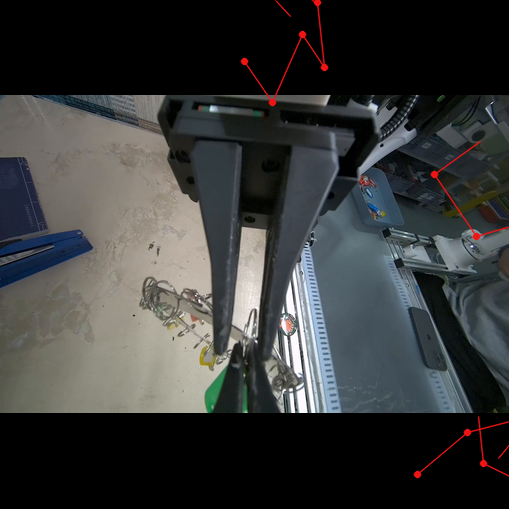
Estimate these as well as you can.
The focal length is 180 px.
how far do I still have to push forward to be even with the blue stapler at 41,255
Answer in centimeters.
21.6 centimeters
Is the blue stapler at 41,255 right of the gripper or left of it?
Left
